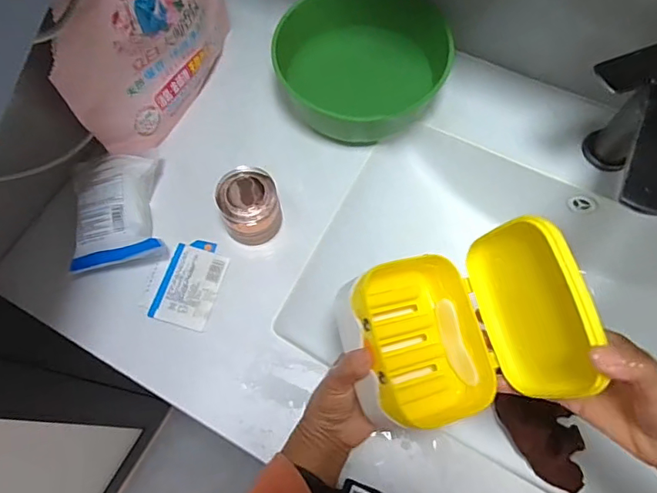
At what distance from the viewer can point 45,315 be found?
0.48 m

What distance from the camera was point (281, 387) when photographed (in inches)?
18.50

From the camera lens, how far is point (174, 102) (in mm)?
553

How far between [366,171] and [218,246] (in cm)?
19.4

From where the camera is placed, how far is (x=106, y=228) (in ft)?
1.54

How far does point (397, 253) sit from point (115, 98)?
366 mm

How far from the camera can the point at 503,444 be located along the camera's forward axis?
55.8 cm

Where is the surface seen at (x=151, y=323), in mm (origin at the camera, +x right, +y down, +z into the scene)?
(-183, 79, 483)

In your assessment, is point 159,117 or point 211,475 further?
point 211,475

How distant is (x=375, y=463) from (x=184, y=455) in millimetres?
1046

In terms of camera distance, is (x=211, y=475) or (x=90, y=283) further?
(x=211, y=475)

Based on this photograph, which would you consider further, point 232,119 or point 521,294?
point 232,119

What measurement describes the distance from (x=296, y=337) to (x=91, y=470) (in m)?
0.89

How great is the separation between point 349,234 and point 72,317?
12.26 inches

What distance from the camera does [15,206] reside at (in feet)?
1.67

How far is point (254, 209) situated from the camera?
0.48 metres

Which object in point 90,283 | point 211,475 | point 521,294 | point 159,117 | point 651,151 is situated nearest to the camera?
point 521,294

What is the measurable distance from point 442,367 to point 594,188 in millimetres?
293

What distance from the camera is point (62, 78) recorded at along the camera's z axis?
0.41m

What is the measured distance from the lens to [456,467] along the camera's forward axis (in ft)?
1.46

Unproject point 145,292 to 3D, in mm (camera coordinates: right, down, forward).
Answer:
(-194, 49, 496)

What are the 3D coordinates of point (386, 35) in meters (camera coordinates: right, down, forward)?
(0.069, -0.255, 0.578)

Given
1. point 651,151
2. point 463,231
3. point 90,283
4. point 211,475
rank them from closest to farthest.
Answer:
point 651,151
point 90,283
point 463,231
point 211,475
